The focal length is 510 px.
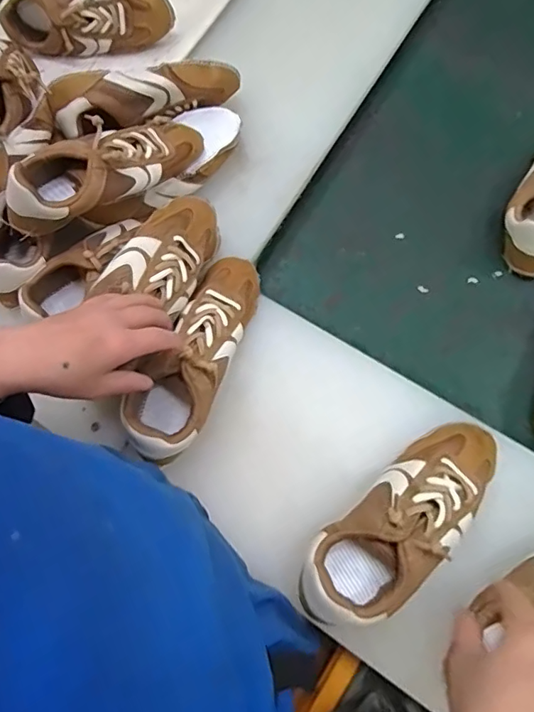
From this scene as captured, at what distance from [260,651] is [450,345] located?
0.416m

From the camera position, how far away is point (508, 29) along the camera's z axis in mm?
733

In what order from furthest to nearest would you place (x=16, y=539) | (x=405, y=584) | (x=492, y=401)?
(x=492, y=401) > (x=405, y=584) > (x=16, y=539)

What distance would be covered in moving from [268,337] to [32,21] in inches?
22.32

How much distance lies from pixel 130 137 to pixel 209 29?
0.286 metres

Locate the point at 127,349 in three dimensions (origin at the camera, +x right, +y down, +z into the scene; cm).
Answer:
(-10.8, -0.6, 37.8)

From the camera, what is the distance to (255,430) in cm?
52.4

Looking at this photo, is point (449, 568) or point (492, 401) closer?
point (449, 568)

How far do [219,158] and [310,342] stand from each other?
242mm

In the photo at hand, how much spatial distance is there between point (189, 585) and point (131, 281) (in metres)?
0.286

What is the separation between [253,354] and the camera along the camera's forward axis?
54.3cm

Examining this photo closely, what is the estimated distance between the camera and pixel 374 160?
0.672 meters

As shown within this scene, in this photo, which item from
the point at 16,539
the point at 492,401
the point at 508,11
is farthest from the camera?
the point at 508,11

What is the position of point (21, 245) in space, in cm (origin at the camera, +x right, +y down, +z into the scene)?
(-28.7, -13.0, 54.6)

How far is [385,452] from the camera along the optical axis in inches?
20.73

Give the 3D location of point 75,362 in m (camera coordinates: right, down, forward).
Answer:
(-0.139, 0.003, 0.351)

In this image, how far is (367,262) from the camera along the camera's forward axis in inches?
25.12

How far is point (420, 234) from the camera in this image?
65.1 cm

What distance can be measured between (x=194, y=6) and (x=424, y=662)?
807 mm

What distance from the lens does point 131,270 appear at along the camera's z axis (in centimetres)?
46.1

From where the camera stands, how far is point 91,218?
1.662 feet

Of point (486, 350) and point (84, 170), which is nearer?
point (84, 170)
